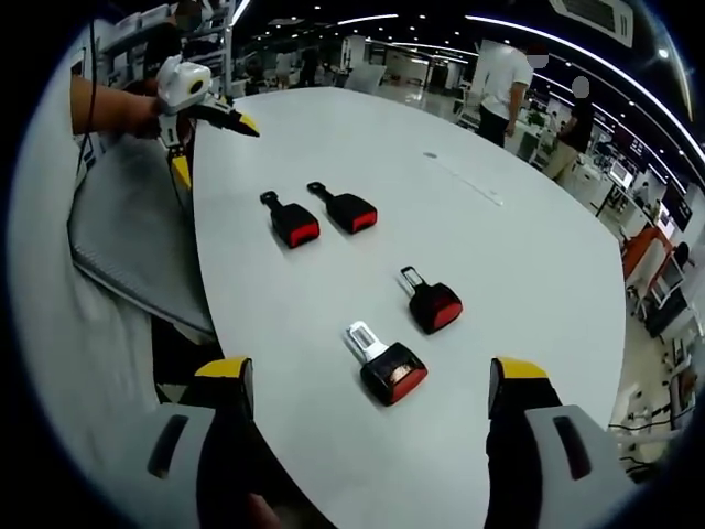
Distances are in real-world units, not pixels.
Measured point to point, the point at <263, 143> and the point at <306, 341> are 596 mm apart.
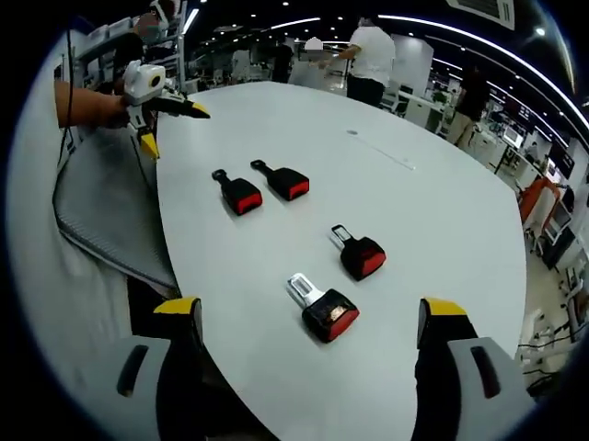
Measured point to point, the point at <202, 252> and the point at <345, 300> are 219 mm apart.
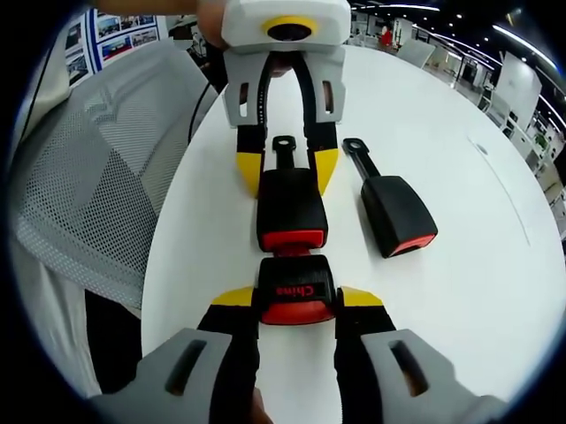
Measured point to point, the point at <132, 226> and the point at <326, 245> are 198 mm apart.
